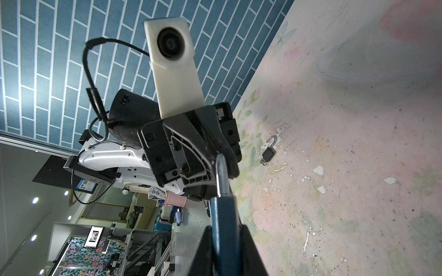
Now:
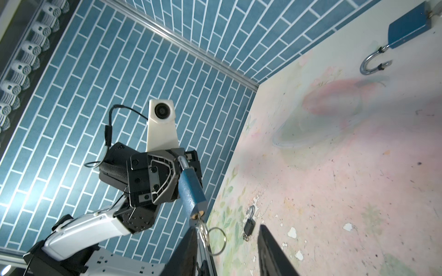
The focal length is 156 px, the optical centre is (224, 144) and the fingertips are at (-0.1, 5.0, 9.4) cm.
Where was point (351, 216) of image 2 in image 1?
[400, 172]
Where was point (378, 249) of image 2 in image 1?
[418, 206]
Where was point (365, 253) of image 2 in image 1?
[400, 205]
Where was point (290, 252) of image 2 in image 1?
[311, 184]
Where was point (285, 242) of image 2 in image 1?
[308, 175]
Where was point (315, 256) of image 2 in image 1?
[340, 194]
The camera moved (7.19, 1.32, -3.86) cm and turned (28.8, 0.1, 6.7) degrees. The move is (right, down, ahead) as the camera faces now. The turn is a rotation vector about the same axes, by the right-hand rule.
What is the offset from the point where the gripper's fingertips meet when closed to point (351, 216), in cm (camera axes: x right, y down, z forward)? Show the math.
Match in image 1: (400, 172)
Lens distortion: small
Without the rotation = (400, 172) rotated by (-28.8, -0.1, -6.7) degrees = (445, 241)
Shift in x = 445 − 351 = 94 px
Pixels from centre = 445 − 224 = 221 px
Depth = (focal length × move right − pixels from centre × move ahead) ÷ shift = (156 × 7.19 − 221 × (-3.86)) ÷ 94 = (1121.64 − (-853.06)) ÷ 94 = 1974.7 ÷ 94 = 21.0 cm
Right of the camera ≈ 17.1 cm
Down from the camera ≈ 9.0 cm
Offset = (right, down, depth) − fingertips = (17.1, 9.0, 21.0) − (-0.1, 5.0, 9.4) = (17.2, 4.0, 11.6) cm
Is that point where the fingertips would close? no
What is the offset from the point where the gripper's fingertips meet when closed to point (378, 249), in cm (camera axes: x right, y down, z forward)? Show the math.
Match in image 1: (418, 206)
Lens distortion: small
Without the rotation = (418, 206) rotated by (-28.8, -0.1, -6.7) degrees = (506, 292)
Shift in x = 506 − 378 = 128 px
Pixels from centre = 506 − 224 = 282 px
Depth = (focal length × move right − pixels from centre × move ahead) ÷ shift = (156 × 7.19 − 282 × (-3.86)) ÷ 128 = (1121.64 − (-1088.52)) ÷ 128 = 2210.16 ÷ 128 = 17.3 cm
Right of the camera ≈ 17.2 cm
Down from the camera ≈ 10.9 cm
Offset = (right, down, depth) − fingertips = (17.2, 10.9, 17.3) − (-0.1, 5.0, 9.4) = (17.3, 5.9, 7.9) cm
Is that point where the fingertips would close? no
